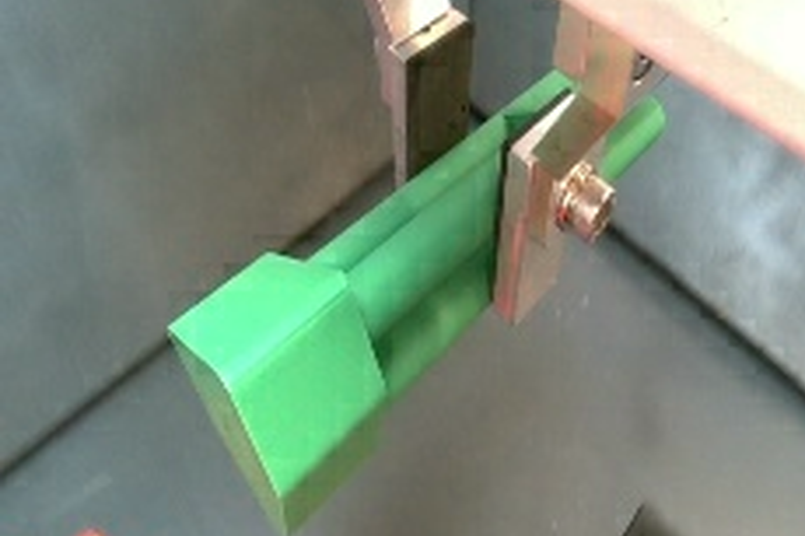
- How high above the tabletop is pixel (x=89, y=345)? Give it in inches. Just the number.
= 0.8
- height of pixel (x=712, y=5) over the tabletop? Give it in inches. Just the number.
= 8.1
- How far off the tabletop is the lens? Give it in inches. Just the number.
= 9.3
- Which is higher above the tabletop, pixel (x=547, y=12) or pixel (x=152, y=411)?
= pixel (x=547, y=12)
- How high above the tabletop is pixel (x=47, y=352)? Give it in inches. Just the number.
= 1.0
